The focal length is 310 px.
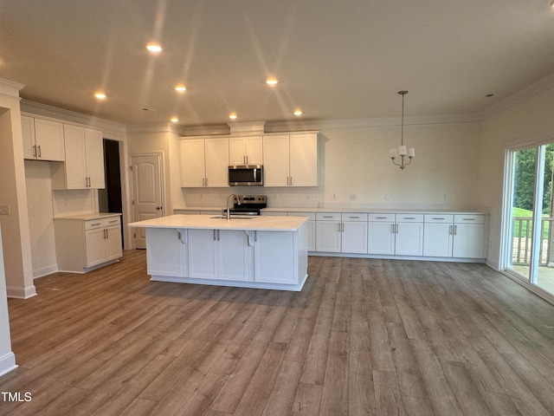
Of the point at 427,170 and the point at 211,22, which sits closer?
the point at 211,22

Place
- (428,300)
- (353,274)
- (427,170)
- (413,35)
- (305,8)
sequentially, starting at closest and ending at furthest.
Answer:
(305,8) → (413,35) → (428,300) → (353,274) → (427,170)

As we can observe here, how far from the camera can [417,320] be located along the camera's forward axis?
317 cm

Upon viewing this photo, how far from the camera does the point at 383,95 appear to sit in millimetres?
4328

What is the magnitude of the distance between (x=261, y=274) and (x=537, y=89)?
407 centimetres

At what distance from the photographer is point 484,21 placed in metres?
2.31

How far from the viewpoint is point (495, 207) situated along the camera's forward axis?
4.91 meters

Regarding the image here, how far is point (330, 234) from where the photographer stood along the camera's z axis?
5.79m

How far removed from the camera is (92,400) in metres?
2.02

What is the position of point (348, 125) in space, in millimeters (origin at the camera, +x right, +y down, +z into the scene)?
(1399, -1620, 6098)

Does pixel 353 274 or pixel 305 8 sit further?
pixel 353 274

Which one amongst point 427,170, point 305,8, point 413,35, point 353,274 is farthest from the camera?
point 427,170

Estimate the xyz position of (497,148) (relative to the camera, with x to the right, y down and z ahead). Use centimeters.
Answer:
(348, -94, 491)

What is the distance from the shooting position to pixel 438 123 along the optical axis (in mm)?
5758

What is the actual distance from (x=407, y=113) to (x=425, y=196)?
63.0 inches

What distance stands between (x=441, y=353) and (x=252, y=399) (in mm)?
1604

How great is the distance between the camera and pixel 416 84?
384 cm

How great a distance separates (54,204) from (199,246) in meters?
2.68

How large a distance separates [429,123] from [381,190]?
1.49 meters

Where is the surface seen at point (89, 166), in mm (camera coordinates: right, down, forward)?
(-3154, -692, 5238)

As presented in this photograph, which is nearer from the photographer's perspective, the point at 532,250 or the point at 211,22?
the point at 211,22

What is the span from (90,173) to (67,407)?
4203mm

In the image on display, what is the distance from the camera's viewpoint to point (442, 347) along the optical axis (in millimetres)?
2635
